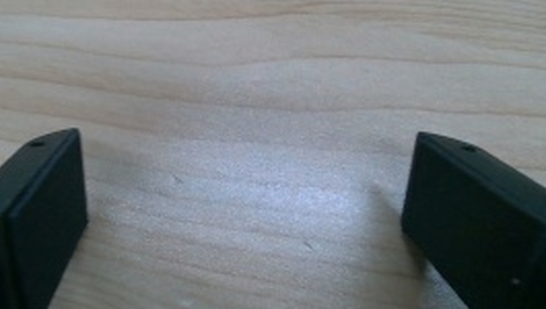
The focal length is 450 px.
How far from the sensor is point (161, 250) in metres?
0.10

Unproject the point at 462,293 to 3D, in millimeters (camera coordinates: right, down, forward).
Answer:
(31, 23, 81)

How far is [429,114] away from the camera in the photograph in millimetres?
124

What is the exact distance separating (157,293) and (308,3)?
92 mm

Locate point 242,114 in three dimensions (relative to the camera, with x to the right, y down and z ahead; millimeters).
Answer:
(-8, -10, 116)

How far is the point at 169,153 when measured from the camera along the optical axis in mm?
108

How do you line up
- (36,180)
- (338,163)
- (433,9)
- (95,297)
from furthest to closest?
(433,9)
(338,163)
(95,297)
(36,180)

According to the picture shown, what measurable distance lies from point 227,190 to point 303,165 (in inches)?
0.78

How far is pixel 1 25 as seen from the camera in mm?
117

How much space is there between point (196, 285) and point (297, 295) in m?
0.02

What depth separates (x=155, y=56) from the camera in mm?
120

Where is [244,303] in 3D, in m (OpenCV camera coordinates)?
(-0.006, 0.032, 0.096)

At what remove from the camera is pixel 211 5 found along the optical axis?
0.426ft

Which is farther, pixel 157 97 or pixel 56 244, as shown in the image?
pixel 157 97

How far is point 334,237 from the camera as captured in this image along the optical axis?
10.6 centimetres

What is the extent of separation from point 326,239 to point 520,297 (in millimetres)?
43

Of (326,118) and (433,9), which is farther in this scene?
(433,9)

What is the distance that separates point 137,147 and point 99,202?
0.054 feet

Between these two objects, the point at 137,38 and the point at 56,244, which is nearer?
the point at 56,244

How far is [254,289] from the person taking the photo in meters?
0.10

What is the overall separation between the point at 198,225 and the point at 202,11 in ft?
0.21

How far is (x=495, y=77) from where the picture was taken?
132 mm

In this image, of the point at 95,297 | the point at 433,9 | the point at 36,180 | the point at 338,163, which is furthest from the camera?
the point at 433,9
